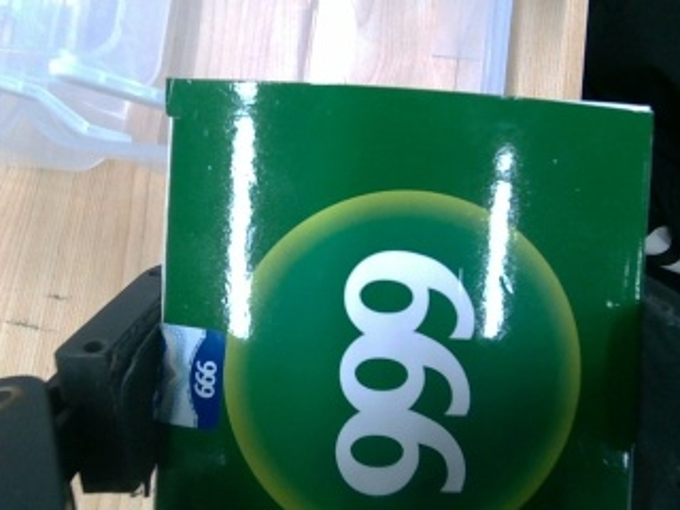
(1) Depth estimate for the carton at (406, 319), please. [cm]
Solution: 7.3 cm.
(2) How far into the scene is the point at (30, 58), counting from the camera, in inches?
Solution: 11.7 in.
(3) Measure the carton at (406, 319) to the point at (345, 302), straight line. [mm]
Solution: 10 mm.
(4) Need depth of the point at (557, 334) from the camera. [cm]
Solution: 7.3 cm.
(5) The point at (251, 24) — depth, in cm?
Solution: 28.4 cm.
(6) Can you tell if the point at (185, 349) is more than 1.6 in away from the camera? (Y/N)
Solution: Y.
